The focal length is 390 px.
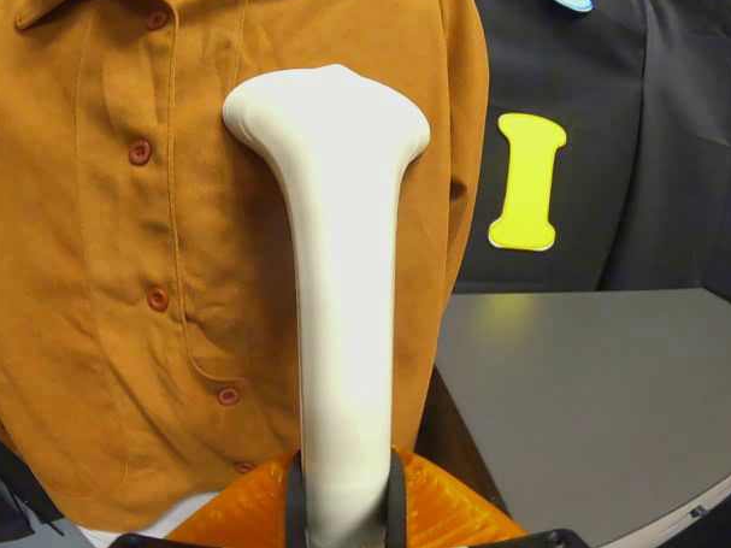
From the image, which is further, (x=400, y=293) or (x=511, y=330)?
(x=511, y=330)

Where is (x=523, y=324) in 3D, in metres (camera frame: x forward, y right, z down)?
(0.345, 0.148, 0.053)

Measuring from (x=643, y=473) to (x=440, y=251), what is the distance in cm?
20.1

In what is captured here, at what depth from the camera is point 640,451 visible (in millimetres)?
173

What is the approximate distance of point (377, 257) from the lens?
13.2 cm

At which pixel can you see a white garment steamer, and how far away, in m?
(341,294), 0.125 m

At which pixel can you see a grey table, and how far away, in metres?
[617, 404], 0.222 metres

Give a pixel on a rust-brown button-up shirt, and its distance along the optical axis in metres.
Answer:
(113, 234), 0.191 metres

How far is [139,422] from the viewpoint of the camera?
0.232 meters

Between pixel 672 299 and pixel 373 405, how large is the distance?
0.515 metres

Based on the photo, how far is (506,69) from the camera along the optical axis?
634 millimetres

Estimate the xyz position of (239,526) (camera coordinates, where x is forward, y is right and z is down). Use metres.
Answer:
(0.079, -0.032, 0.076)

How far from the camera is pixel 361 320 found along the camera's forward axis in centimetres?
12.4

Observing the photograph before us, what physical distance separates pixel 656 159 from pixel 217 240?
1.047 m

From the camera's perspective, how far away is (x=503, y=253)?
79.5 cm

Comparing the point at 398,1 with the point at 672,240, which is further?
the point at 672,240

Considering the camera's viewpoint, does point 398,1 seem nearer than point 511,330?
Yes

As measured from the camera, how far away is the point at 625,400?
0.225m

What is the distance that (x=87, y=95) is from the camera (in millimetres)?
163

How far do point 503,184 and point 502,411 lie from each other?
0.619 metres
